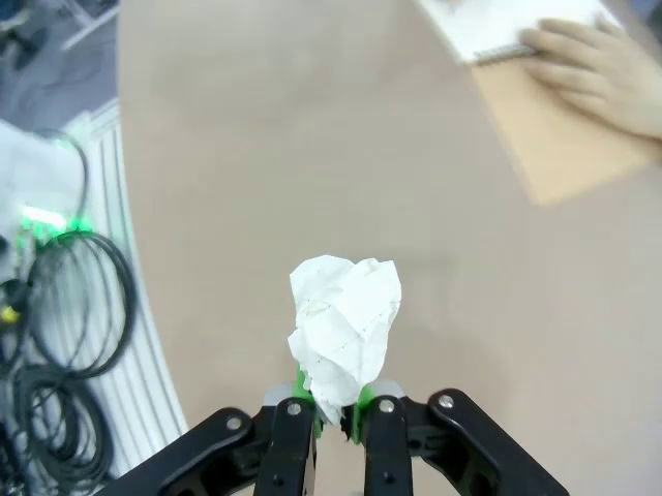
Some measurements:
will need to grip the crumpled white paper ball, how wide is it
[centimetres] Round it. Format: JSON
Answer:
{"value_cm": 3}
length the crumpled white paper ball please
[centimetres] Round it. Format: JSON
Answer:
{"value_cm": 5}
Find the depth of the crumpled white paper ball. [centimetres] Round it. Format: JSON
Answer:
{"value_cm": 11}
